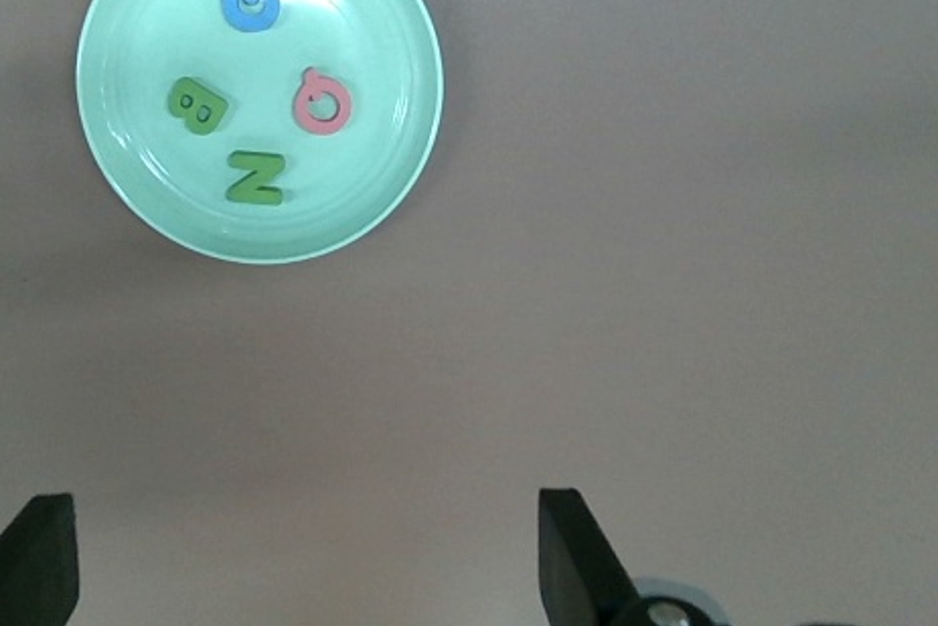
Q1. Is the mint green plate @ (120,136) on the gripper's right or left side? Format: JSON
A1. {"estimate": "left"}

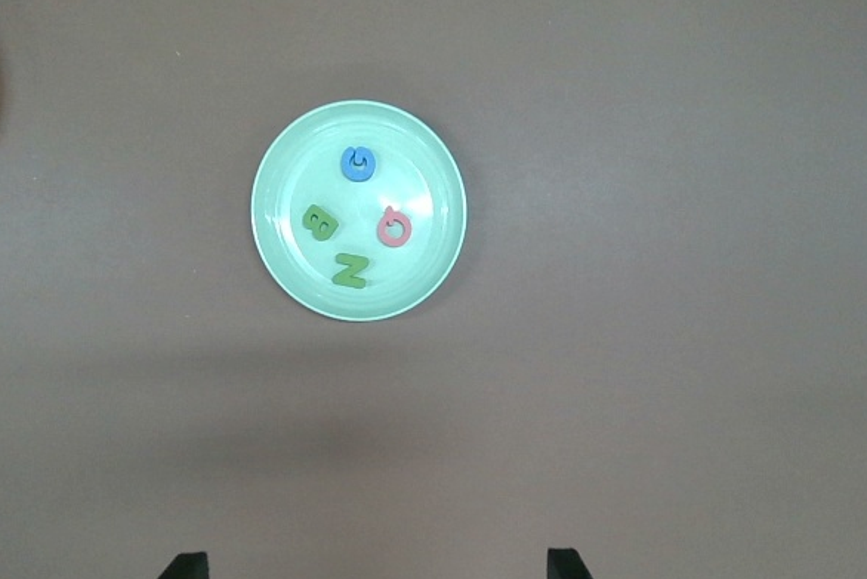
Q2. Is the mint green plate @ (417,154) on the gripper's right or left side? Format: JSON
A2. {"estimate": "right"}

